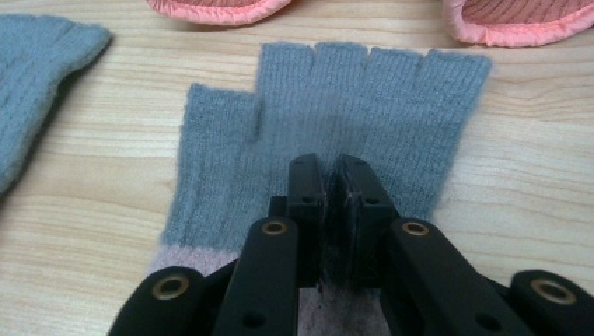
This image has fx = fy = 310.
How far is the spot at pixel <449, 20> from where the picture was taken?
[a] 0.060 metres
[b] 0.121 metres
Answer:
b
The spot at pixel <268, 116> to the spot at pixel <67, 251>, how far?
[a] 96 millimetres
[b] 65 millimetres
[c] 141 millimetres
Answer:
a
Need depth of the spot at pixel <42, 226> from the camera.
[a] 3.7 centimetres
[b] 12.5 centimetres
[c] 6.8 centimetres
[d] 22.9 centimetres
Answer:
b
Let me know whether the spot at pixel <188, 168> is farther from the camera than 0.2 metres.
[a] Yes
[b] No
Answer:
b
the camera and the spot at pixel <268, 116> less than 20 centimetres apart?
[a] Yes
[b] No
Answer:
a
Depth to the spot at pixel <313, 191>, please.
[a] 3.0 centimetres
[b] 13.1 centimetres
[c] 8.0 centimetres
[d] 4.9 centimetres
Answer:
c
